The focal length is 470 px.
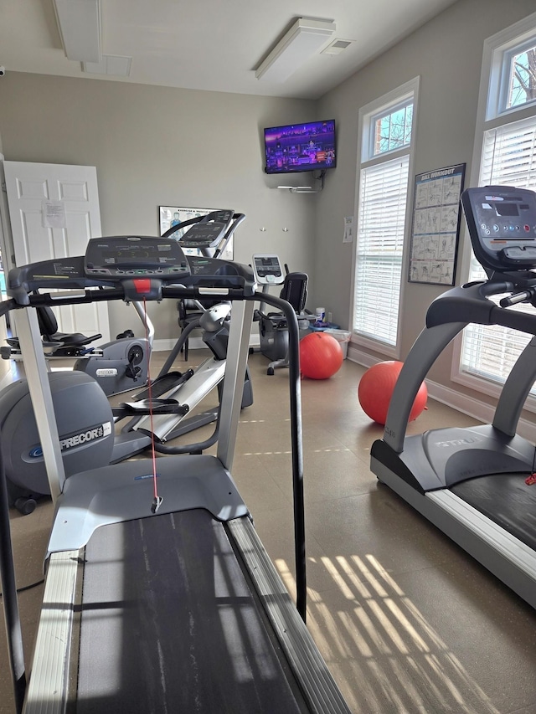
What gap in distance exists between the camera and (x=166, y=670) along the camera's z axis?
1.25m

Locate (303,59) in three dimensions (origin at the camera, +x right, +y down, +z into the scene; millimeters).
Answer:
(352, -2937, 4625)

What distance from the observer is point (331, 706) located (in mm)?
1146

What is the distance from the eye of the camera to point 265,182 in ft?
20.5

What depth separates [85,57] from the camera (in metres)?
4.50

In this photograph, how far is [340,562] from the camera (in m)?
2.02

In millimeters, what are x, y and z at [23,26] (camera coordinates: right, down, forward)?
(-2103, -2840, 4020)

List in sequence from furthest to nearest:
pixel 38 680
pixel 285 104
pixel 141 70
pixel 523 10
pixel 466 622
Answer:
pixel 285 104 → pixel 141 70 → pixel 523 10 → pixel 466 622 → pixel 38 680

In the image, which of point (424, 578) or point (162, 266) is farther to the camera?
point (424, 578)

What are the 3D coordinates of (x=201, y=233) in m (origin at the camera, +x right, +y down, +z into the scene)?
(-0.43, -0.80, 3.03)

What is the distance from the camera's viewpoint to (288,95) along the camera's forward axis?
607 cm

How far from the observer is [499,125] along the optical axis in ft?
11.1

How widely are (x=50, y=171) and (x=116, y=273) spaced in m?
4.79

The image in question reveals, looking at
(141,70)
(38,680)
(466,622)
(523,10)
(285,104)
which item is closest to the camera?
(38,680)

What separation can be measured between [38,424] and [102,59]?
4463 millimetres

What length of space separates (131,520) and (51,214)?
15.4 feet

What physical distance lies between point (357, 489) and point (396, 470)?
27 cm

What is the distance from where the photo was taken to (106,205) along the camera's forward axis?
5734 millimetres

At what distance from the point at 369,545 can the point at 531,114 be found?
9.72 feet

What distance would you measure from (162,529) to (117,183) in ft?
16.4

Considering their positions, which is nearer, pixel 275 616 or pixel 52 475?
pixel 275 616

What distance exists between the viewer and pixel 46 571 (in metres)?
1.58

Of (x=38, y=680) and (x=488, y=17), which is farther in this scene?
(x=488, y=17)
